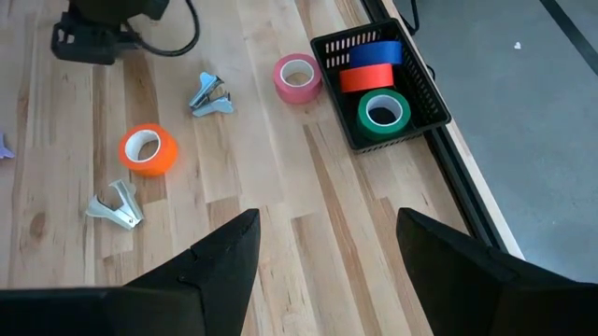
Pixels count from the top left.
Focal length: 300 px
Question: How far does the black basket located at 416,104 lie from the point of view of this shot? Use a full sentence.
Answer: From where the picture was taken, the black basket located at 416,104 is about 36.5 centimeters away.

Question: How far does the point at 316,180 lie from the point of view of this shot? Use a full sentence.
Answer: From where the picture was taken, the point at 316,180 is about 35.7 centimeters away.

Question: How far does the point at 523,147 lie from the point of view of this shot? Use a full sentence.
Answer: From where the picture was taken, the point at 523,147 is about 125.3 centimeters away.

Question: How far does the point at 133,161 lie from the point of view of this shot? Use a full sentence.
Answer: From where the picture was taken, the point at 133,161 is about 34.9 centimeters away.

Question: How far does the point at 491,175 lie from the point of view of this shot? Use a full sentence.
Answer: From where the picture was taken, the point at 491,175 is about 121.5 centimeters away.

Question: How far does the point at 420,260 lie from the point of view of this shot? Use a full sentence.
Answer: From where the picture was taken, the point at 420,260 is about 8.9 centimeters away.

Question: Can you tell me whether the point at 352,66 or the point at 492,38 is closer to the camera? Use a full sentence.
Answer: Of the point at 352,66 and the point at 492,38, the camera is closer to the point at 352,66.

Question: Give me the direct distance from the point at 420,260 to the black basket located at 416,104. Use a full sentence.
Answer: The estimated distance from the black basket located at 416,104 to the point at 420,260 is 31.3 centimeters.

